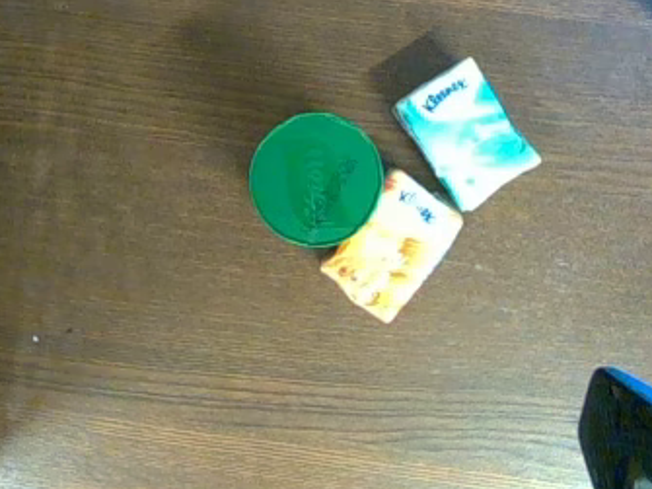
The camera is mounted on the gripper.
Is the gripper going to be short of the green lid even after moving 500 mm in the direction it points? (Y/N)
N
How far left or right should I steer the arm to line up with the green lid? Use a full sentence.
Relative to the jaws, the side-to-side position of the green lid is 21 mm to the right.
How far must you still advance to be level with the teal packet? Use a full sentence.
Depth-wise, along the approach, the teal packet lies in front of the fingers by 271 mm.
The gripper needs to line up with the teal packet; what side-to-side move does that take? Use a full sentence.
The arm's lateral step to align the jaws with the teal packet is 101 mm to the right.
